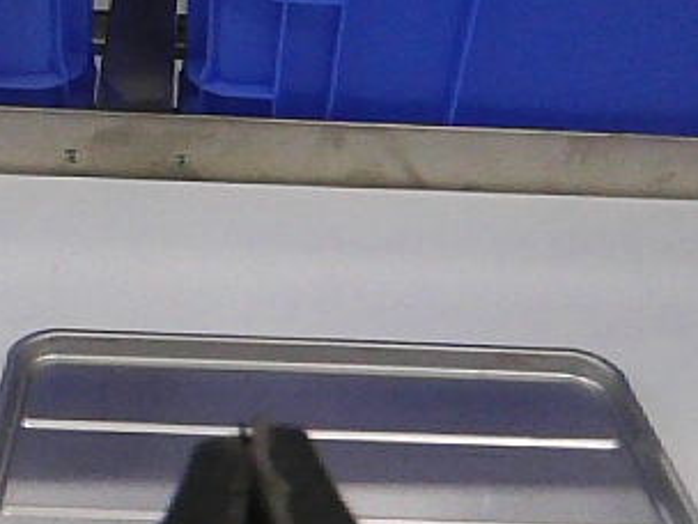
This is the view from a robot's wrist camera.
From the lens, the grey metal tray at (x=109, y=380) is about 42.7cm away.
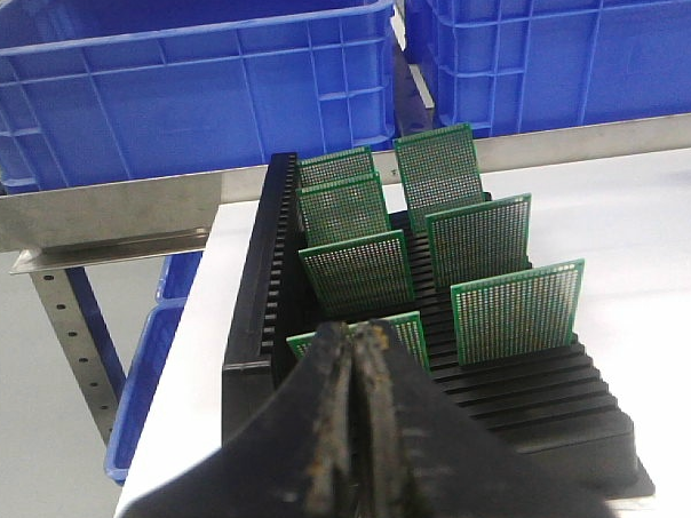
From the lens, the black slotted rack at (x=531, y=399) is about 28.2cm away.
